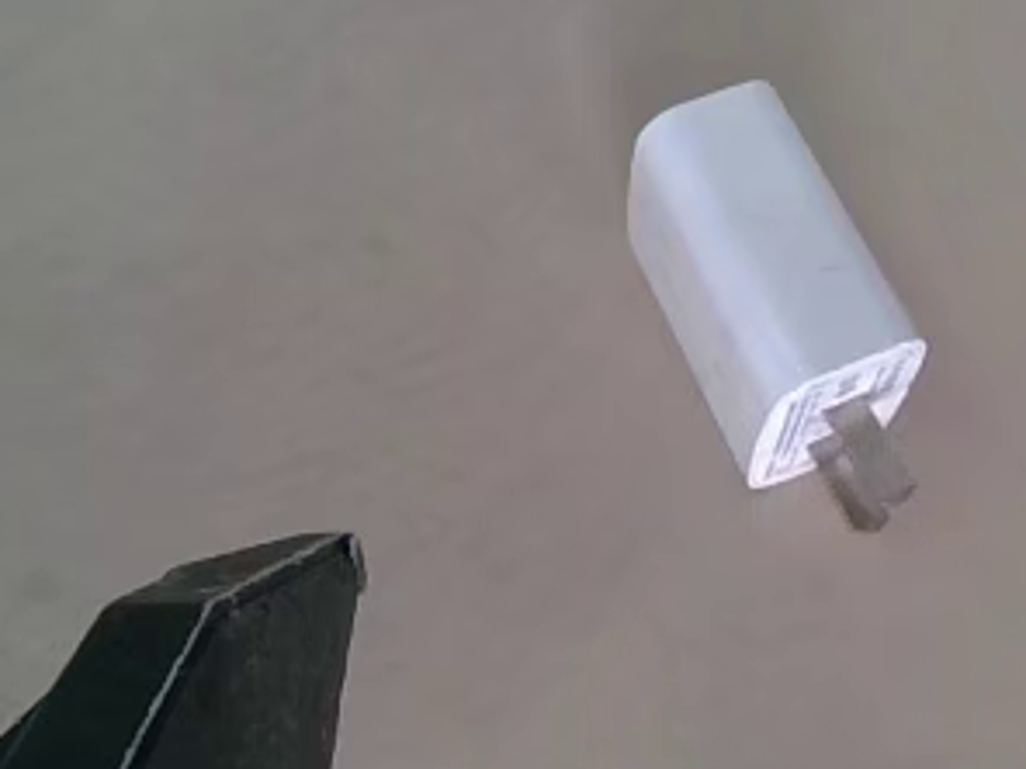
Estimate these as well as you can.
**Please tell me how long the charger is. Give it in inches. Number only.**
2.7

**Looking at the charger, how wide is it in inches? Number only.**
1.3

